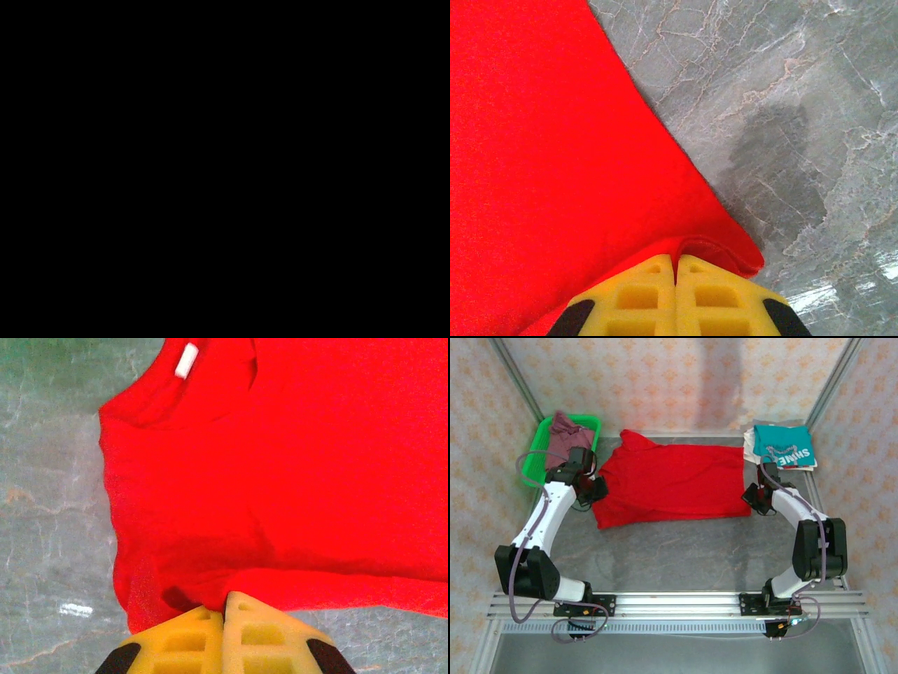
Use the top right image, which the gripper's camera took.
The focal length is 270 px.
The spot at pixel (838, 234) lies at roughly 12.9 centimetres from the camera.
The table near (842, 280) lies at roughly 13.1 centimetres from the camera.
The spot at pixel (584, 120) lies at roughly 15.6 centimetres from the camera.
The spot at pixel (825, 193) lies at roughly 12.8 centimetres from the camera.
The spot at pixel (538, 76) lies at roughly 16.4 centimetres from the camera.
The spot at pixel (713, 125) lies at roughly 14.1 centimetres from the camera.
